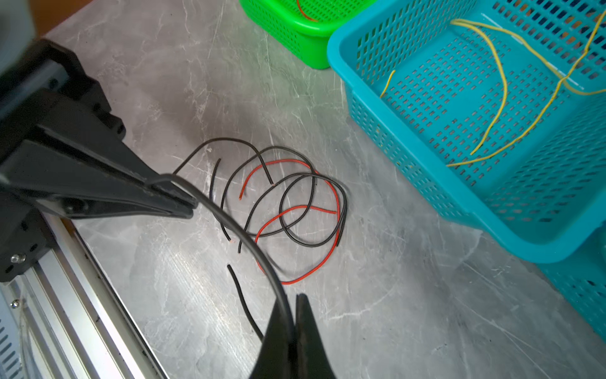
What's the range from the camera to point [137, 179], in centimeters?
around 12.5 cm
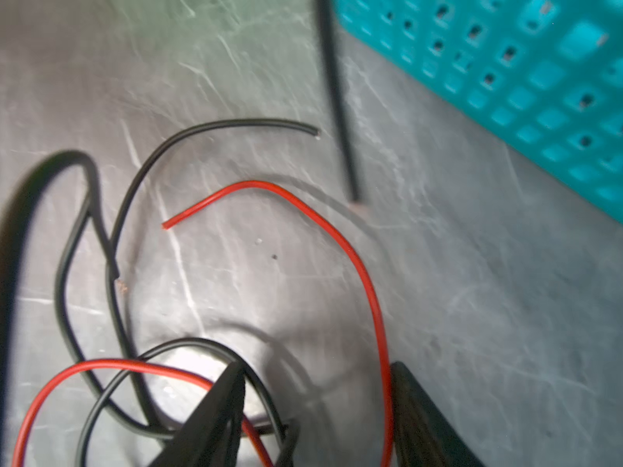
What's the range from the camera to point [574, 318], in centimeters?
around 9.7 cm
